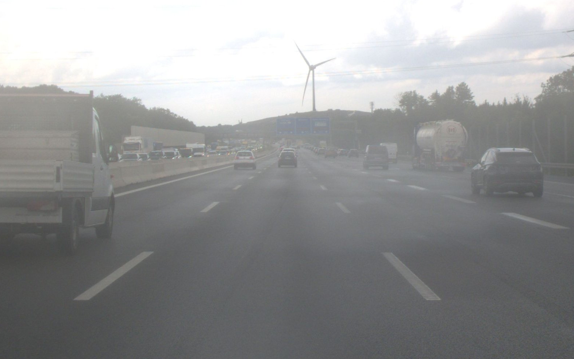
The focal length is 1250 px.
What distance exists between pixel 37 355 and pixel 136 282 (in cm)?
483

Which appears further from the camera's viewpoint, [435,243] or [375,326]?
[435,243]

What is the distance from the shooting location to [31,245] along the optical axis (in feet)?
49.5

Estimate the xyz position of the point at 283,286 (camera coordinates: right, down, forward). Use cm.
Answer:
(-3, 115, 1368)

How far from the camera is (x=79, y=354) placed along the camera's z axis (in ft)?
30.0

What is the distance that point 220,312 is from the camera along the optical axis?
11.5 meters

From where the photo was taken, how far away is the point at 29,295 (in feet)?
42.1

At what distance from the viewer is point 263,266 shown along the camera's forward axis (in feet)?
53.0

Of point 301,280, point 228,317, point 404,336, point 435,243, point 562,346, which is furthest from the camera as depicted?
point 435,243

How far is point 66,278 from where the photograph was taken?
1435 cm

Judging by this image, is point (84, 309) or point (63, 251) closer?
point (84, 309)

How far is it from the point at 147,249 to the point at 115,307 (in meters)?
6.82

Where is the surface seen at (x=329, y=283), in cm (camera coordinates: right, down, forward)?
(47, 114, 1379)

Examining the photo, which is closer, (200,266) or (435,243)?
(200,266)

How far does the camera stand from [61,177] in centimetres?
1530

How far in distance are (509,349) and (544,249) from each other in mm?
9806

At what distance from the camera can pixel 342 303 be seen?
11982 mm

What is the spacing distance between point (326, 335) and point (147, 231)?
41.6ft

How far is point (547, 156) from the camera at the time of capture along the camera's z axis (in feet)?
128

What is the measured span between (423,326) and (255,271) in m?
5.06

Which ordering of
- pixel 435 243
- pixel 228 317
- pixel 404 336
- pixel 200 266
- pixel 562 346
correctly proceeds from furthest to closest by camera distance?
pixel 435 243, pixel 200 266, pixel 228 317, pixel 404 336, pixel 562 346

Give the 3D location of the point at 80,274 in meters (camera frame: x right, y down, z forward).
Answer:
(-2.44, 1.11, 14.78)

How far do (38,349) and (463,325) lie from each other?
363cm
